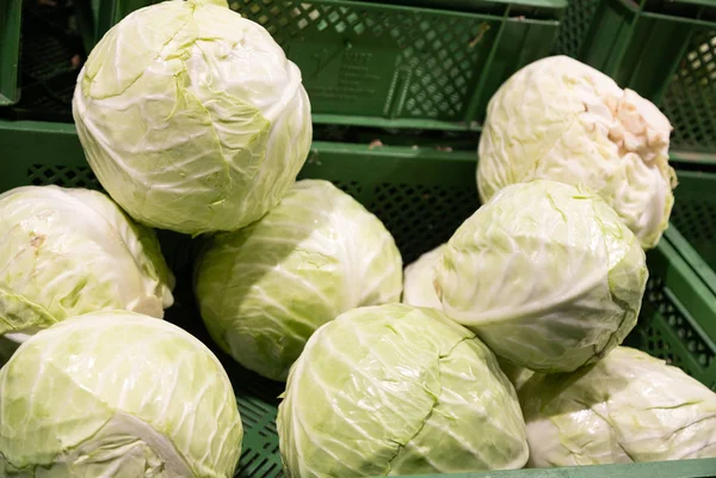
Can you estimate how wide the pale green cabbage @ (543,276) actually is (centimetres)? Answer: 18
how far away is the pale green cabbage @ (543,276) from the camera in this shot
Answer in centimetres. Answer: 89
